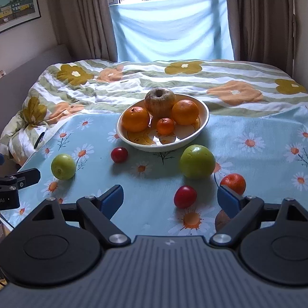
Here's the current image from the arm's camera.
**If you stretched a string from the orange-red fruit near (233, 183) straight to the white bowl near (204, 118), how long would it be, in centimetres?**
Roughly 16.7 cm in a straight line.

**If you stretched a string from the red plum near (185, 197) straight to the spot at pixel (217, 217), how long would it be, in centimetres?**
Roughly 5.5 cm in a straight line.

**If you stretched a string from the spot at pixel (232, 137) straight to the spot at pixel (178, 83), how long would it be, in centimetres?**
Roughly 71.7 cm in a straight line.

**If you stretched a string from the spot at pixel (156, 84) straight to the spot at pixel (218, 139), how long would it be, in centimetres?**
Roughly 77.6 cm in a straight line.

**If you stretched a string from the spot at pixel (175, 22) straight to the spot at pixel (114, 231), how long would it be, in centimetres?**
Roughly 169.9 cm in a straight line.

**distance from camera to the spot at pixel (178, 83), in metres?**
Estimated at 0.946 m.

